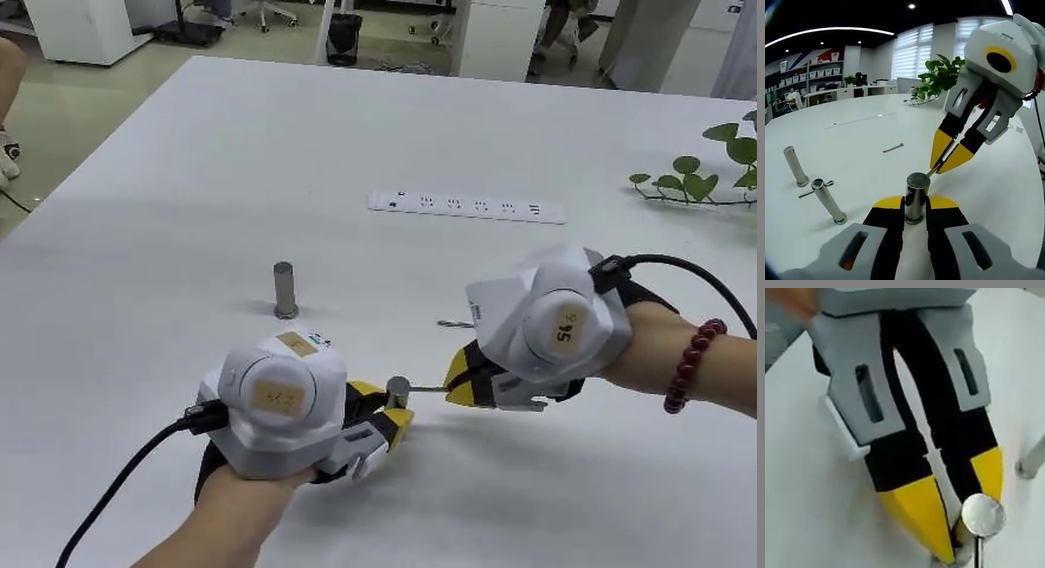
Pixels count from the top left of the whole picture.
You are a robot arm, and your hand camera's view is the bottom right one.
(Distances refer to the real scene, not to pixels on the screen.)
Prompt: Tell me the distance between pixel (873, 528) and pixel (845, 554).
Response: 0.024 meters

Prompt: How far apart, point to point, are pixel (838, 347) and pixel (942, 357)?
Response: 0.050 meters

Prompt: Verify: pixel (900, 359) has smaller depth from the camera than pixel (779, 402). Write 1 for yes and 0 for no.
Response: 0

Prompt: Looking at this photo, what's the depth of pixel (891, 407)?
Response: 0.118 meters

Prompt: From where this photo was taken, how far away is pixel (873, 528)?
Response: 0.163 meters

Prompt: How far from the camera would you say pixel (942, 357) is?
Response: 0.134 meters

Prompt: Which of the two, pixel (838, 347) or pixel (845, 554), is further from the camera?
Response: pixel (845, 554)

